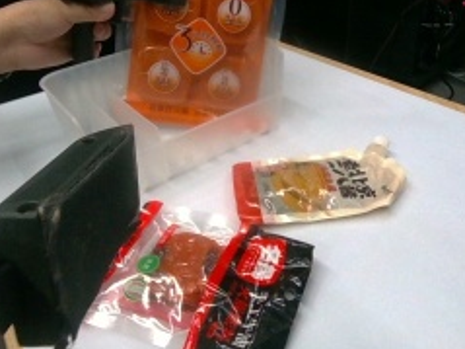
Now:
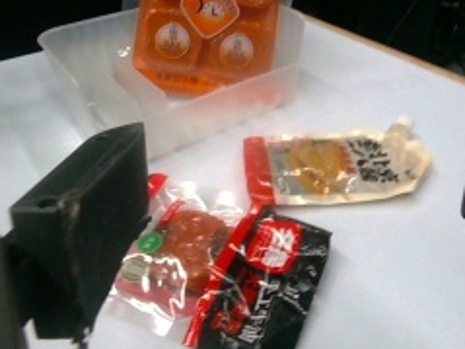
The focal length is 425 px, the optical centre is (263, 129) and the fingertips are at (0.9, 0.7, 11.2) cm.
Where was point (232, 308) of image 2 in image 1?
[225, 318]
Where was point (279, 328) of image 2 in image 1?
[268, 334]
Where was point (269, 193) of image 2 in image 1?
[257, 214]
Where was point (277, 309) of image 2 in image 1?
[266, 317]
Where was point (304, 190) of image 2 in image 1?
[289, 209]
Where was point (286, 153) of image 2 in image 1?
[272, 175]
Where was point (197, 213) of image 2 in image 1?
[191, 235]
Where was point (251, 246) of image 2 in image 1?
[242, 262]
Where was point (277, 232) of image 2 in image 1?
[264, 249]
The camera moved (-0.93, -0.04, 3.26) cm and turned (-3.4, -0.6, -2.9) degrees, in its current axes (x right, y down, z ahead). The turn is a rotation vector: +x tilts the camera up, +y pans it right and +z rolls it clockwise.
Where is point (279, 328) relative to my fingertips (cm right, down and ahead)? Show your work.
Match in image 1: (268, 334)
Lens distortion: small
Without the rotation = (268, 334) rotated by (3.4, 0.6, 2.9) degrees = (263, 304)
Parallax in y = 304 - 328 = -24 px
Pixels from centre = 304 - 129 = 175 px
Depth = (focal length * move down - pixels from centre * move ahead) / parallax = (425 * (-0.04) - 175 * 3.26) / (-24) = (-17 - 570.5) / (-24) = -587.5 / (-24) = 24.5 cm
Right of the camera = (x - centre x) * depth / focal length = (279 - 263) * 24.5 / 425 = 0.9 cm
Down from the camera = (y - centre y) * depth / focal length = (328 - 129) * 24.5 / 425 = 11.5 cm
Offset = (right, down, depth) - fingertips = (0.9, 11.5, 24.5) - (0.9, 0.7, 11.2) = (0.0, 10.8, 13.3) cm
Is that point where the fingertips would close? no
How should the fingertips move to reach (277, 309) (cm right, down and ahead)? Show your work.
Match in image 1: (266, 317)
Lens distortion: small
Without the rotation = (266, 317) rotated by (3.4, 0.6, 2.9) degrees = (262, 288)
Parallax in y = 288 - 309 = -21 px
Pixels from centre = 288 - 129 = 159 px
Depth = (focal length * move down - pixels from centre * move ahead) / parallax = (425 * (-0.04) - 159 * 3.26) / (-21) = (-17 - 518.34) / (-21) = -535.34 / (-21) = 25.5 cm
Right of the camera = (x - centre x) * depth / focal length = (277 - 263) * 25.5 / 425 = 0.8 cm
Down from the camera = (y - centre y) * depth / focal length = (309 - 129) * 25.5 / 425 = 10.8 cm
Offset = (right, down, depth) - fingertips = (0.8, 10.8, 25.5) - (0.9, 0.7, 11.2) = (-0.1, 10.1, 14.3) cm
Is that point where the fingertips would close? no
